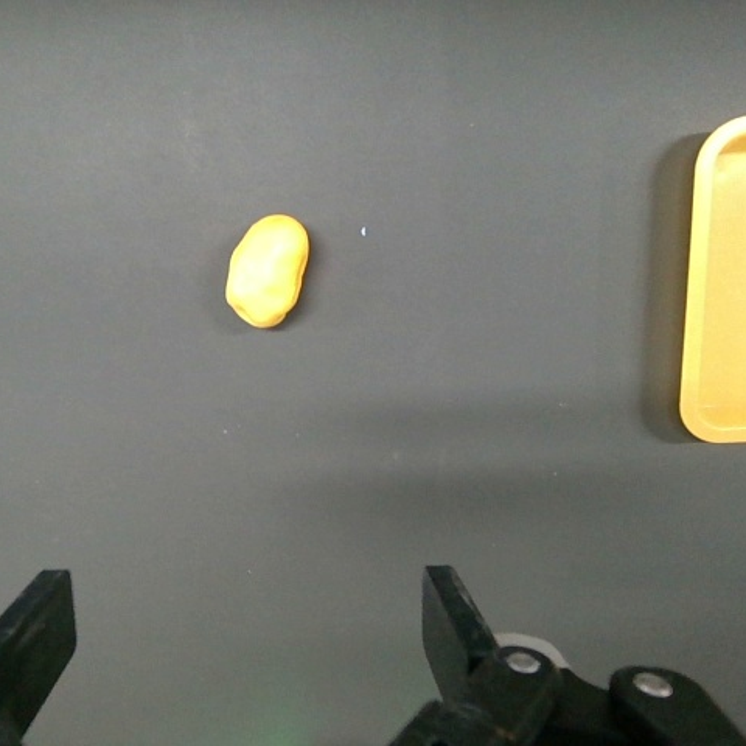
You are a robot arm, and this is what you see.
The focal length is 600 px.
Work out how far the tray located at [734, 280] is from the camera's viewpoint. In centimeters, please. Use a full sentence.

In camera coordinates, the tray located at [734, 280] has a depth of 50.3 centimeters.

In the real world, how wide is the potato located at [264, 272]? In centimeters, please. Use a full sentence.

The estimated width of the potato located at [264, 272] is 6.5 centimeters.

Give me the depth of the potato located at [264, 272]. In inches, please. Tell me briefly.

The depth of the potato located at [264, 272] is 19.3 inches.

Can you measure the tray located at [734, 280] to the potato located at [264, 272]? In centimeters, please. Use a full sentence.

The distance of the tray located at [734, 280] from the potato located at [264, 272] is about 39.5 centimeters.

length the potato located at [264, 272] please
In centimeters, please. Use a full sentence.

From one end to the other, the potato located at [264, 272] is roughly 9.4 centimeters.

